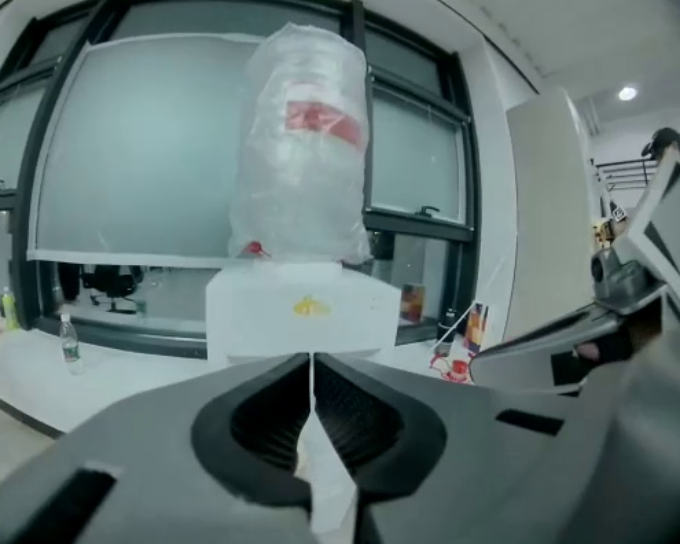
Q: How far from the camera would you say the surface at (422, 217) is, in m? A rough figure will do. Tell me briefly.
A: Looks like 1.06 meters.
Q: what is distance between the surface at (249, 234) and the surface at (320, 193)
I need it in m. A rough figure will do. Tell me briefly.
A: Looks like 0.14 meters.
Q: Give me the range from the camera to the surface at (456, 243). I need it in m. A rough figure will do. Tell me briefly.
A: The surface at (456, 243) sits about 1.32 meters away.
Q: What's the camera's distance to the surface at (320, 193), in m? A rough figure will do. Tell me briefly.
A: Maybe 0.31 meters.
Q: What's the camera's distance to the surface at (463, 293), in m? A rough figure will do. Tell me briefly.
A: Roughly 1.29 meters from the viewpoint.
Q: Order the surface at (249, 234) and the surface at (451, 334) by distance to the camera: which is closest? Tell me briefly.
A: The surface at (249, 234), I think.
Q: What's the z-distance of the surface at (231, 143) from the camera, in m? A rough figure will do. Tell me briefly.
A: 0.71 meters, roughly.
